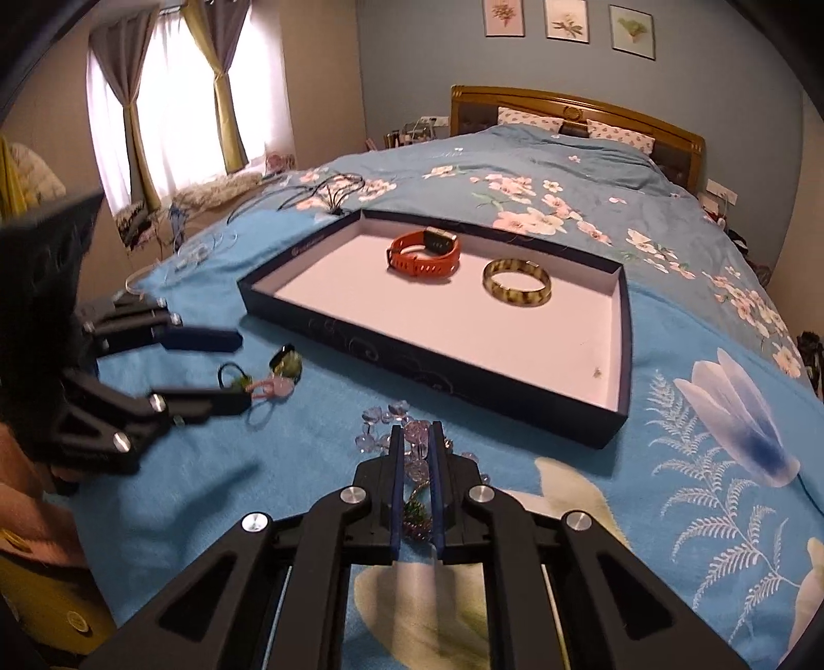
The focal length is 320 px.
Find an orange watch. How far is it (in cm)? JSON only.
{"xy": [436, 240], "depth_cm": 30.0}
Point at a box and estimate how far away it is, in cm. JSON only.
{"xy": [553, 366], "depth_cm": 19.7}
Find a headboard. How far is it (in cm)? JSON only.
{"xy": [479, 115], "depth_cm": 172.7}
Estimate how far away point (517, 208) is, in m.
0.531
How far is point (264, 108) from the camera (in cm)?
178.5
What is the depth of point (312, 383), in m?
0.197
